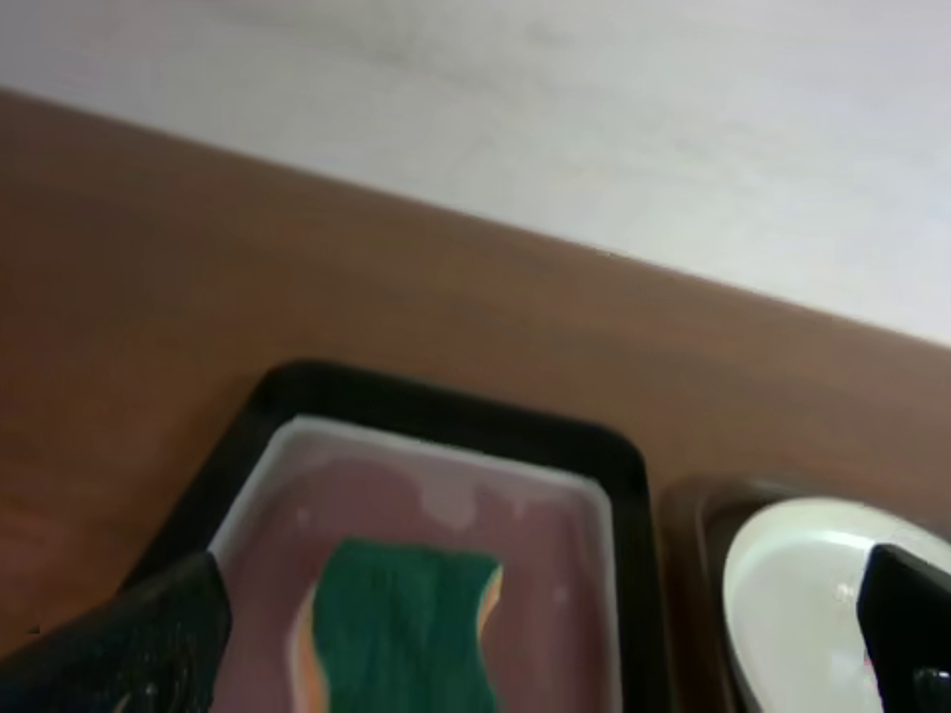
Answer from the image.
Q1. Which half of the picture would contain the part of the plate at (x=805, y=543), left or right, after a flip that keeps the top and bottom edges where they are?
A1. Left

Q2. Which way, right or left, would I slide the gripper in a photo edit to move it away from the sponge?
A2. Right

